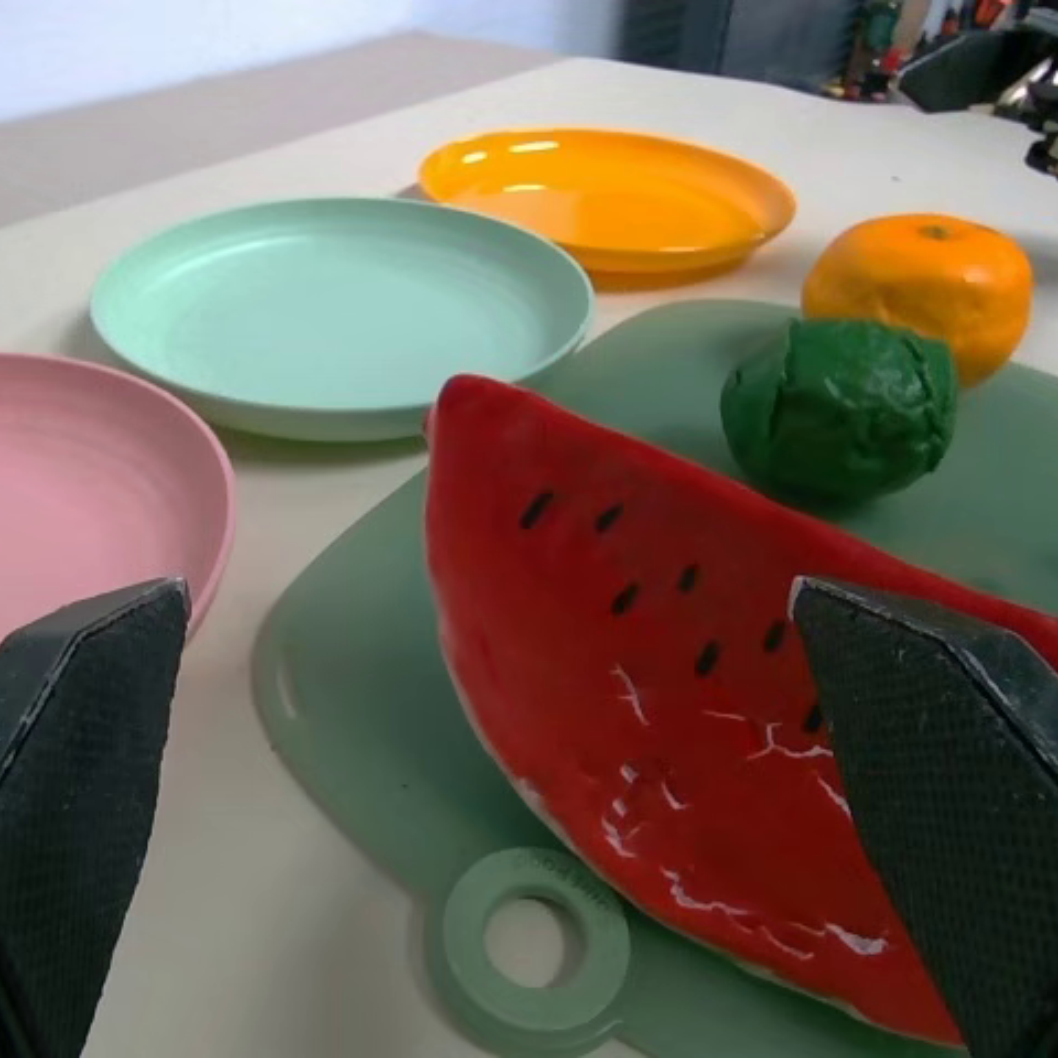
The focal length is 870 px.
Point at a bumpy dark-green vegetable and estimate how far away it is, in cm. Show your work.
Location: (840, 413)
Opposite edges: (832, 498), (844, 320)
Size in pixels = sqrt((844 - 832)^2 + (498 - 320)^2) = 178 px
Physical size: about 5.1 cm
Depth = focal length * physical size / size in pixels = 870 * 5.1 / 178 = 24.9 cm
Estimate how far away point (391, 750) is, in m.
0.191
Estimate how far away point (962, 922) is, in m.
0.072
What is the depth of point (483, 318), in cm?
36.2
